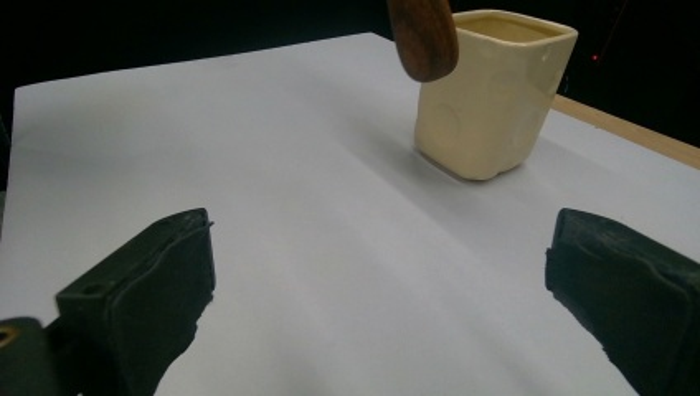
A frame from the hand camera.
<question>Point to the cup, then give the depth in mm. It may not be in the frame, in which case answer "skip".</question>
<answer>487,91, 238mm</answer>
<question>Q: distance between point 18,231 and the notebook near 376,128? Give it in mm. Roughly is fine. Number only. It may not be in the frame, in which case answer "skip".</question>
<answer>skip</answer>
